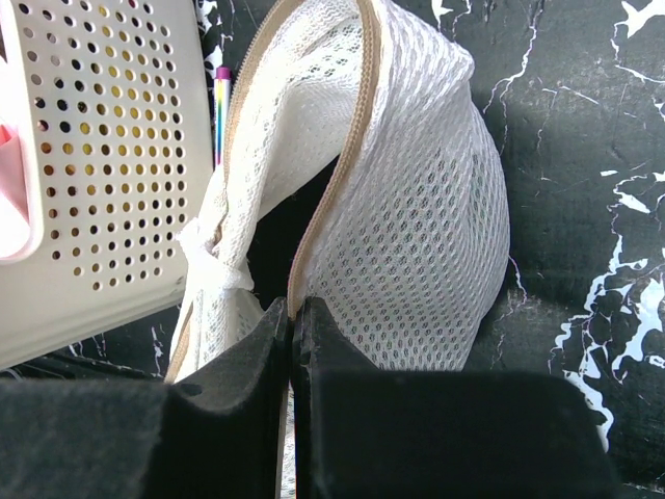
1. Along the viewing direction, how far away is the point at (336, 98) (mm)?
145 millimetres
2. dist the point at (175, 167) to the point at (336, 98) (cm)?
16.3 centimetres
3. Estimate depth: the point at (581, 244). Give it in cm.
20.9 centimetres
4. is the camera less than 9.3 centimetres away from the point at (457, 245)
no
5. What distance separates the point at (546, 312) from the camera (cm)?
22.1 centimetres
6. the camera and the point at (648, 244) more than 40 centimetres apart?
no
